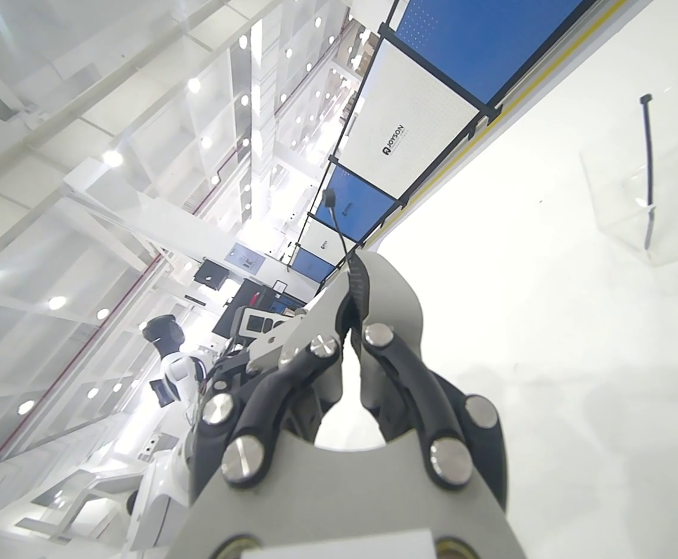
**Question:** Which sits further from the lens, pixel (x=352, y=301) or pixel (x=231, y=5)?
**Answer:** pixel (x=231, y=5)

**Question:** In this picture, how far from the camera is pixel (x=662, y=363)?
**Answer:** ~12.1 cm

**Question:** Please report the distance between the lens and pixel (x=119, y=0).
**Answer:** ~316.1 cm

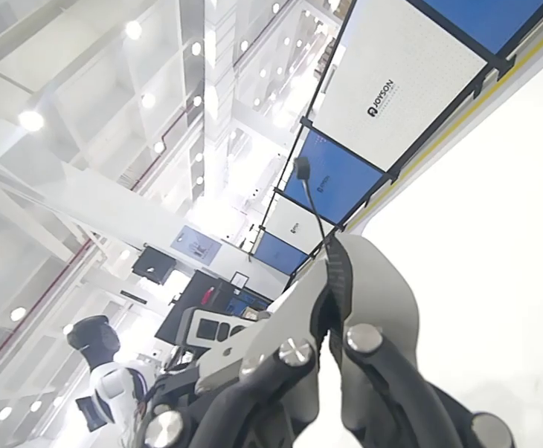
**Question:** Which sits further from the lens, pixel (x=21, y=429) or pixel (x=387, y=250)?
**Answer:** pixel (x=21, y=429)

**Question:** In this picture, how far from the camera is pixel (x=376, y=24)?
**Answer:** ~182.9 cm

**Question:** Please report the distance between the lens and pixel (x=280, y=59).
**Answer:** ~613.3 cm

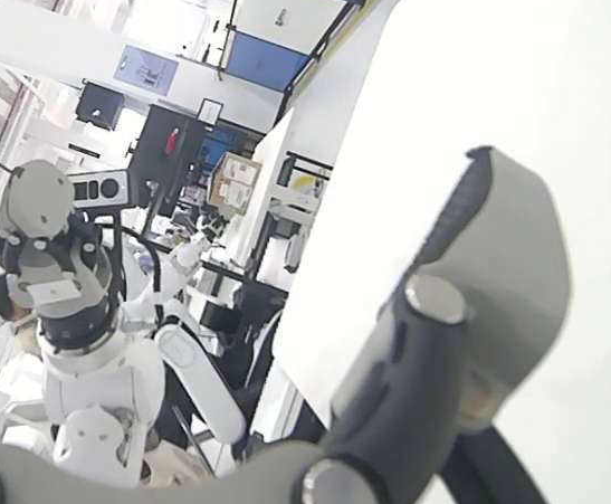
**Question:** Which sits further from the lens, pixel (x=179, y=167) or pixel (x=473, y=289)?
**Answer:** pixel (x=179, y=167)

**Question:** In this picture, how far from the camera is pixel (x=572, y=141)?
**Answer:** ~33.3 cm

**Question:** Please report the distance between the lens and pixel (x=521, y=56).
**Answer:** ~40.6 cm

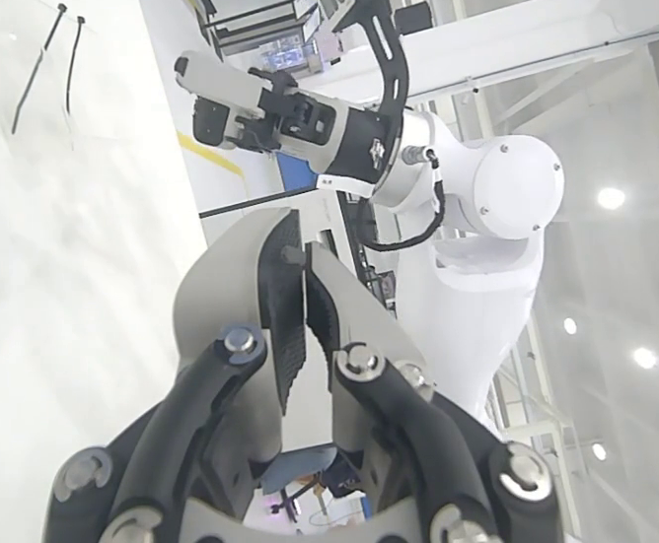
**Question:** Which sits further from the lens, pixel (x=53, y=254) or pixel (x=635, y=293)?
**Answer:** pixel (x=635, y=293)

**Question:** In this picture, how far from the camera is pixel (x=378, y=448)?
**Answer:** ~8.9 cm

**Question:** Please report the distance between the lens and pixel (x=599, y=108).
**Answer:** ~362.3 cm

